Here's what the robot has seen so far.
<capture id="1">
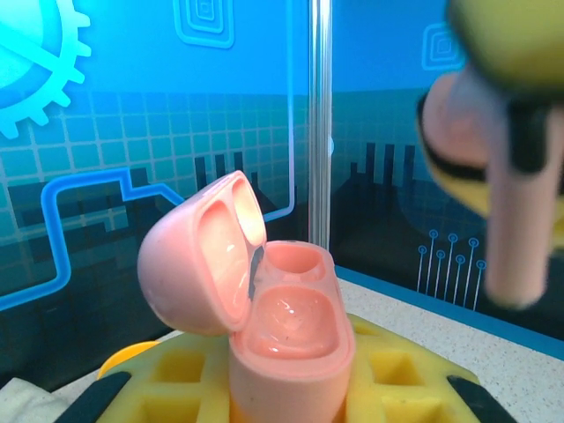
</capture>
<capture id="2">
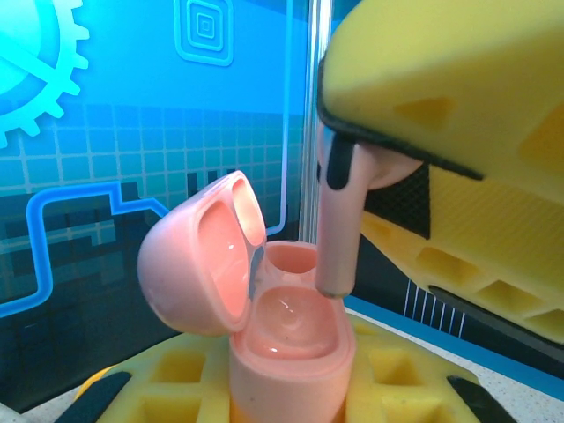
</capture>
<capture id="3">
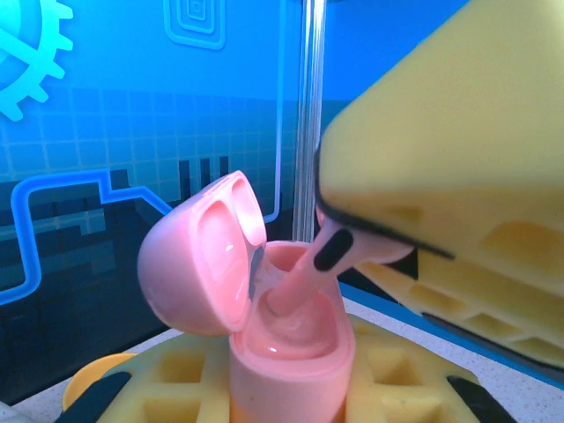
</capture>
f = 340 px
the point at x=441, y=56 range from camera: 1.7 inches.
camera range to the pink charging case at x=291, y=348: 2.3 inches.
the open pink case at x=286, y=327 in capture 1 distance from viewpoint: 2.6 inches.
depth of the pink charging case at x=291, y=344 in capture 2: 2.4 inches.
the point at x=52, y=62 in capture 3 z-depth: 16.2 inches.
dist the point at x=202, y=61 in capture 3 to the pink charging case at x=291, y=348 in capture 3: 23.3 inches.
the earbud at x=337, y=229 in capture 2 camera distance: 1.9 inches.
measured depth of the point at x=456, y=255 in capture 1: 25.7 inches.
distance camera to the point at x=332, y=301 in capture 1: 2.8 inches.
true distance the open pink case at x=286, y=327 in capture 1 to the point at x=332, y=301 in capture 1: 0.4 inches.
